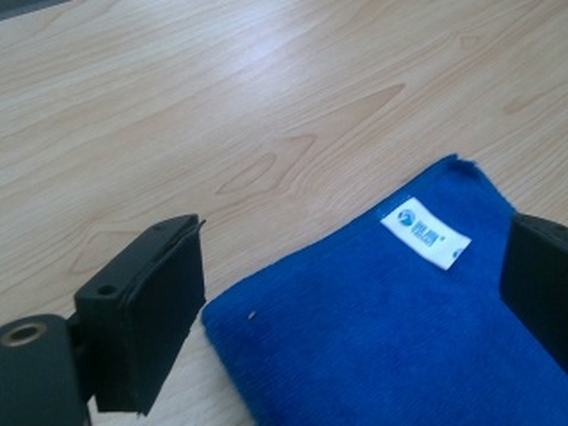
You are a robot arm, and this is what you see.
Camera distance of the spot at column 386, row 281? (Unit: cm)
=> approximately 15.9 centimeters
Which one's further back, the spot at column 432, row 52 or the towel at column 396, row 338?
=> the spot at column 432, row 52
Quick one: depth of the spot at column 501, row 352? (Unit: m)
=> approximately 0.145 meters
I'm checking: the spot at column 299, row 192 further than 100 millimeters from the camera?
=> yep
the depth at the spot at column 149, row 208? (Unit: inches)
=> approximately 7.1 inches
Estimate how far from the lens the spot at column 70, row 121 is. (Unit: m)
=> approximately 0.207 meters
